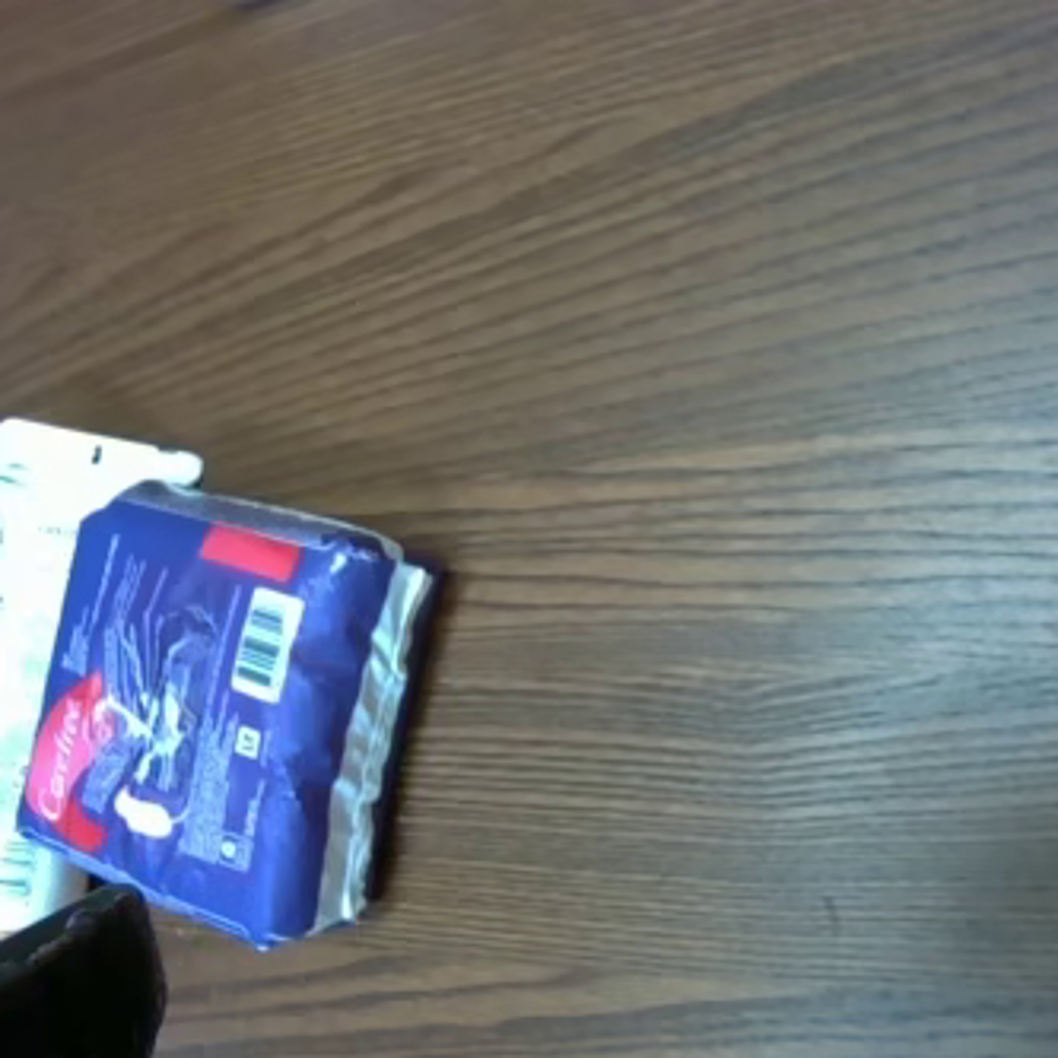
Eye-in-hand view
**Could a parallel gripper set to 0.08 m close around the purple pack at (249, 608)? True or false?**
false

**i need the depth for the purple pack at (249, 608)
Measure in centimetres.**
The distance from the camera to the purple pack at (249, 608) is 32.0 cm.

